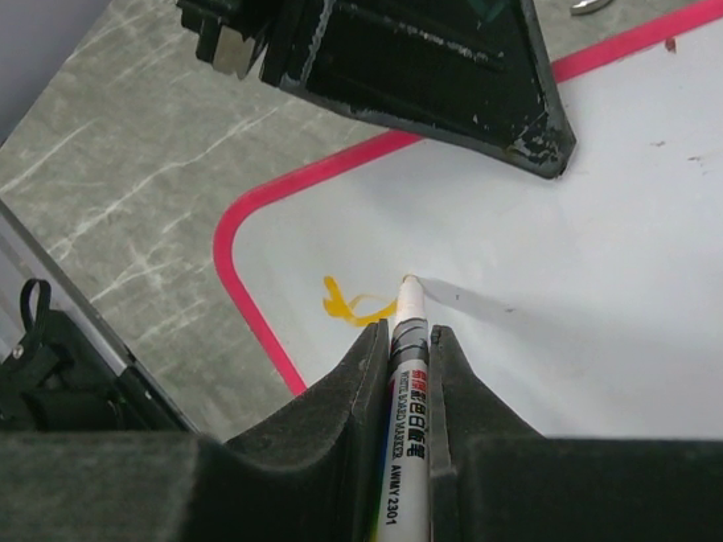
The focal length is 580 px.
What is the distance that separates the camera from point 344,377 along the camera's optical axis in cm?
10.6

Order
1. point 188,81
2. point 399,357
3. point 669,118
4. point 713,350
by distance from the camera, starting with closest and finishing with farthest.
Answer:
point 399,357, point 669,118, point 713,350, point 188,81

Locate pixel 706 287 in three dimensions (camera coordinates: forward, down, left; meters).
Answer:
(0.174, 0.005, -0.113)

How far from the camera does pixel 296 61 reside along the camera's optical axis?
131mm

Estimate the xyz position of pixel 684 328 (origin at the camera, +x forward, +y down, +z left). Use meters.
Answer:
(0.181, 0.019, -0.109)

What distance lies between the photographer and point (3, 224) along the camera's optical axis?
504 mm

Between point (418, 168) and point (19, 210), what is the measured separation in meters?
0.44

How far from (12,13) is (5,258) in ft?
0.65

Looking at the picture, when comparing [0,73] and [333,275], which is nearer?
[333,275]

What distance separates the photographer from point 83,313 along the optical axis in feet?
1.49

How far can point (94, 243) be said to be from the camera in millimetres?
464

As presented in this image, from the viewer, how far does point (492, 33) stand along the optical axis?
138 mm

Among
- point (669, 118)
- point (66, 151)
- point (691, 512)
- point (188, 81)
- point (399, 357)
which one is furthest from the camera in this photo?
point (66, 151)

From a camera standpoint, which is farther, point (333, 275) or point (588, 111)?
point (333, 275)

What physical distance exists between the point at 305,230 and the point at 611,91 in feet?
0.34

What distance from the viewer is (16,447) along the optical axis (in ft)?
0.12

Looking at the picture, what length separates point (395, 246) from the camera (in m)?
0.19

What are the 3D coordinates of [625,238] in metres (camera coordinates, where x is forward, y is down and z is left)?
(0.174, -0.010, -0.084)

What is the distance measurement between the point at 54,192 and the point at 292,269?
37.3cm

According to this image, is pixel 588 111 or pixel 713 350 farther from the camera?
pixel 713 350

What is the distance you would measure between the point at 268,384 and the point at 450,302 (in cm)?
22.3

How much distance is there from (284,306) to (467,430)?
0.13 meters

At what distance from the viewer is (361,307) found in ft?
0.65
